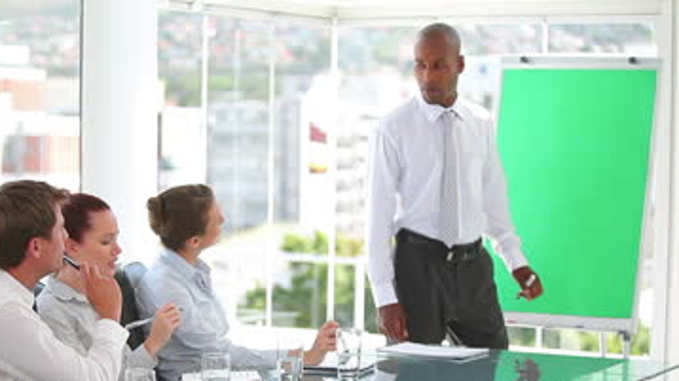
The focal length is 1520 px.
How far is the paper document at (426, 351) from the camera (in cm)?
449.6
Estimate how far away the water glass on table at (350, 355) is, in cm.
399.3
